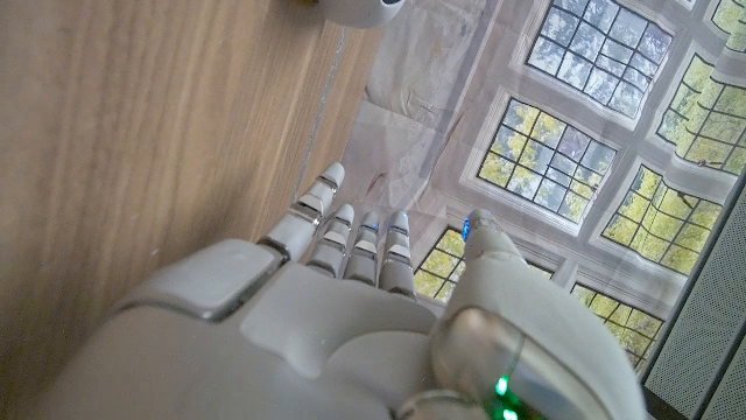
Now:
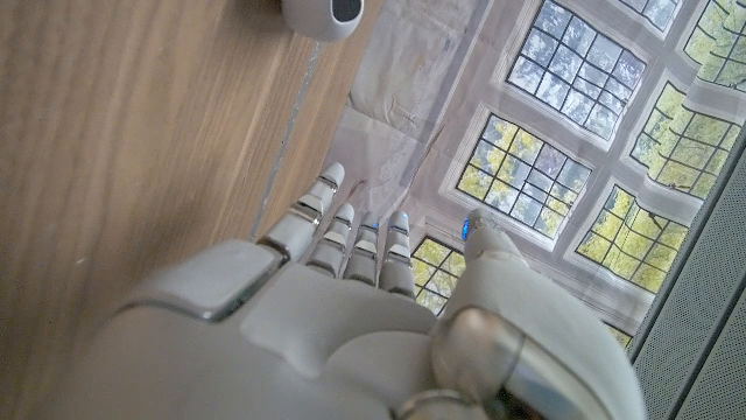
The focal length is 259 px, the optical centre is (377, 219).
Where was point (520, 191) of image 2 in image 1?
[543, 177]
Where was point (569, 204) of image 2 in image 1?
[594, 187]
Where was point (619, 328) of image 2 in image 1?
[649, 312]
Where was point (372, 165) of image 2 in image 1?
[391, 157]
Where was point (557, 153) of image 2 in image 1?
[581, 135]
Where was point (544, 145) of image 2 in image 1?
[568, 127]
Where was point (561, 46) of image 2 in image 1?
[582, 23]
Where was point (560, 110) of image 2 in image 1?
[582, 90]
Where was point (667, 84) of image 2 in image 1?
[694, 57]
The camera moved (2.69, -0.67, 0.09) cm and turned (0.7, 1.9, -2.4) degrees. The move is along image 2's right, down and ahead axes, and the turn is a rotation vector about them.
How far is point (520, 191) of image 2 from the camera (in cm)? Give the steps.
In image 1: (543, 177)
Lens distortion: small
Corrected for the turn = (543, 177) rotated by (-0.7, -1.9, 2.4) degrees = (532, 188)
Disparity in x = 532 − 520 = 12 px
Pixels from centre = 532 − 377 = 155 px
Depth = (focal length × move right − pixels from centre × move ahead) ÷ disparity = (259 × 2.69 − 155 × 0.09) ÷ 12 = (696.71 − 13.95) ÷ 12 = 682.76 ÷ 12 = 56.9 cm
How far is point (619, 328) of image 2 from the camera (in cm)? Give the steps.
In image 1: (649, 312)
Lens distortion: small, but non-square pixels can throw off triangulation
Estimated depth ≈ 68.3 cm
